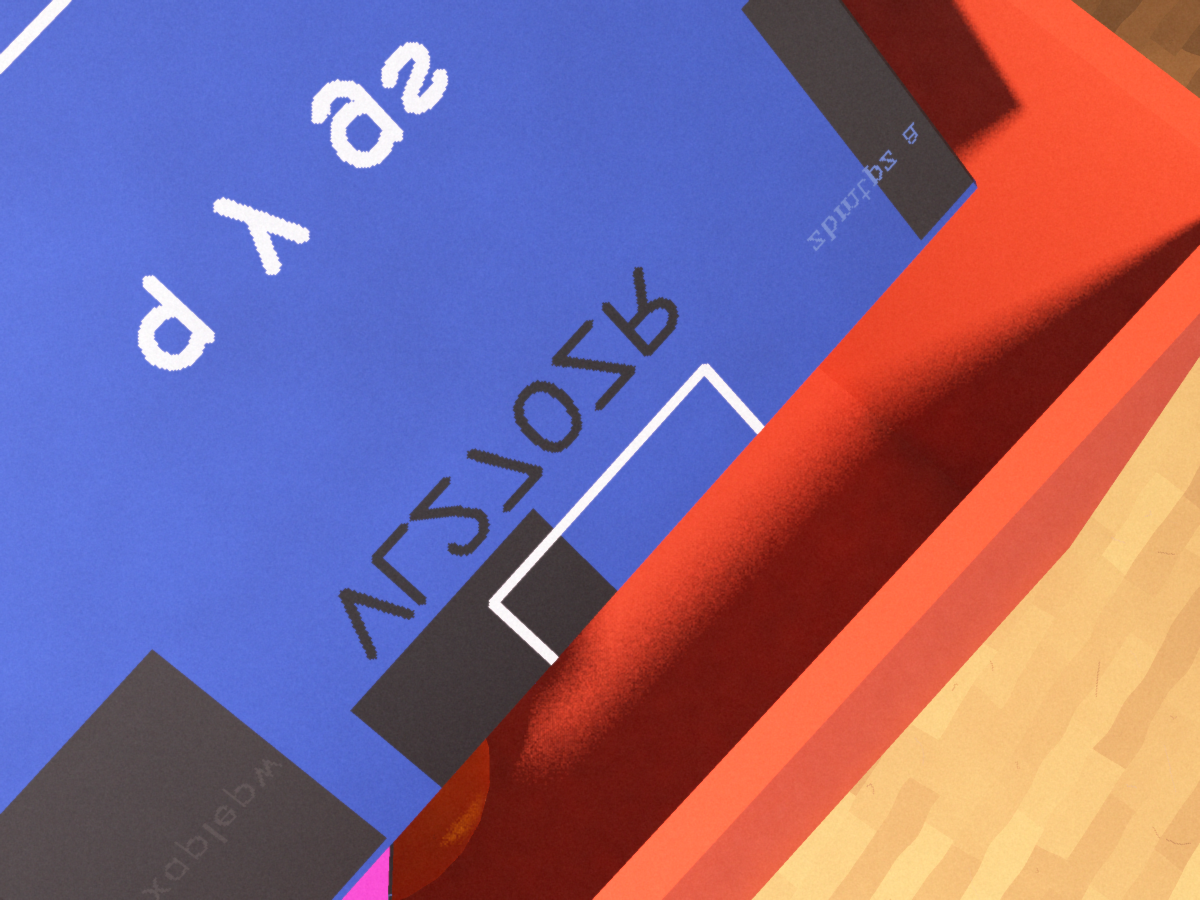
**Question:** Looking at this photo, is the surface at (335, 126) or the surface at (630, 656) farther from where the picture was taken? Answer in a sentence.
**Answer:** Comparing the surface at (630, 656) and the surface at (335, 126), the more distant object is the surface at (630, 656).

**Question:** Between the surface at (752, 543) and the surface at (982, 194), what's closest to the camera? Answer in a sentence.
**Answer:** Looking at the surface at (752, 543) and the surface at (982, 194), what sits nearer the lens is the surface at (982, 194).

**Question:** Quick one: how much further out is the surface at (719, 651) than the surface at (1098, 110) (millimeters)? Answer in a sentence.
**Answer:** Taking the surface at (1098, 110) as the reference, the surface at (719, 651) is farther away by 174 millimetres.

**Question:** How much distance lies between the surface at (719, 651) and the surface at (1098, 110), point to point (millimeters)? Answer in a sentence.
**Answer:** Measured point to point, the surface at (719, 651) and the surface at (1098, 110) are 221 millimetres apart.

**Question:** Is it more than 400 millimetres from the camera to the surface at (847, 415)? Yes or no?
**Answer:** Yes

